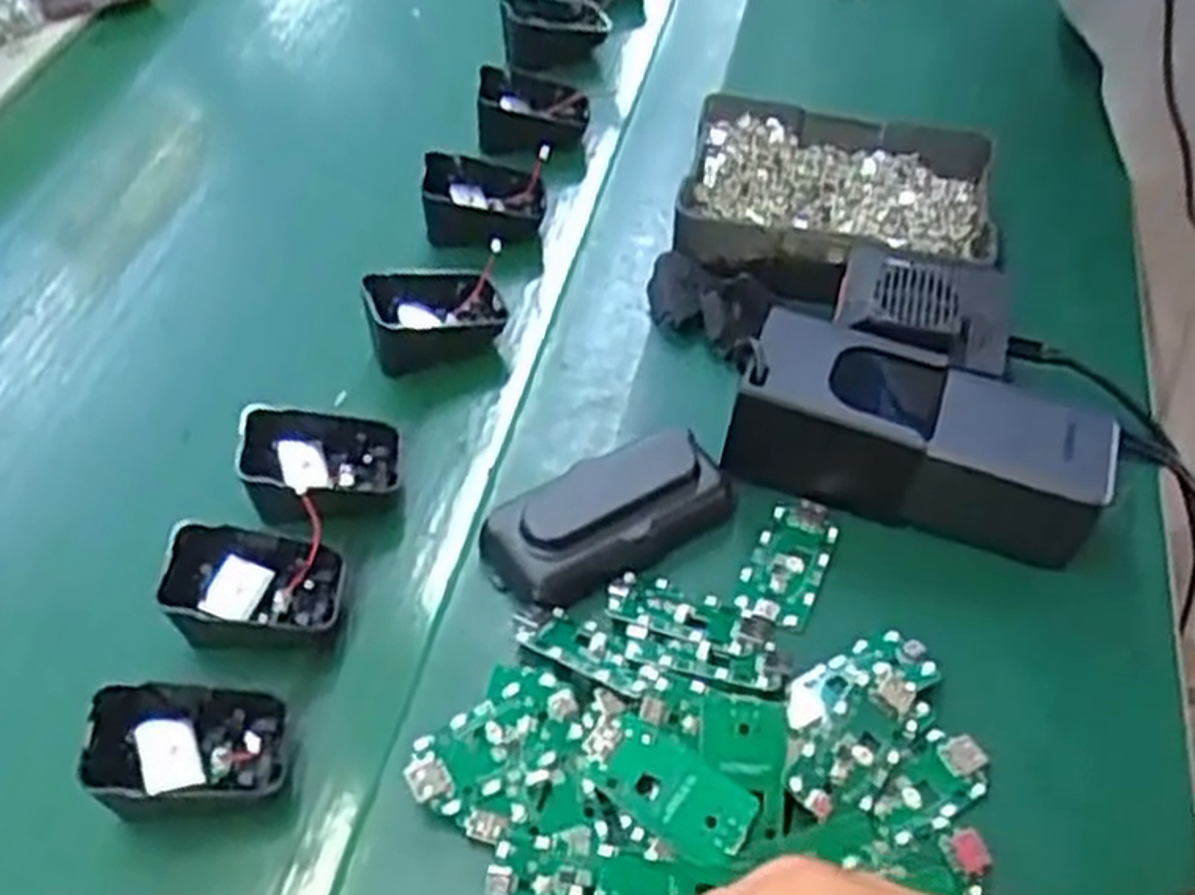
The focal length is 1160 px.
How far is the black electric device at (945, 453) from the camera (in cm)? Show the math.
Edges: (739, 384), (1114, 496)
Actual span: about 16.9 cm
Apparent span = sqrt((1114 - 739)^2 + (496 - 384)^2) = 391 px
Depth = focal length * actual span / apparent span = 1160 * 16.9 / 391 = 50.1 cm
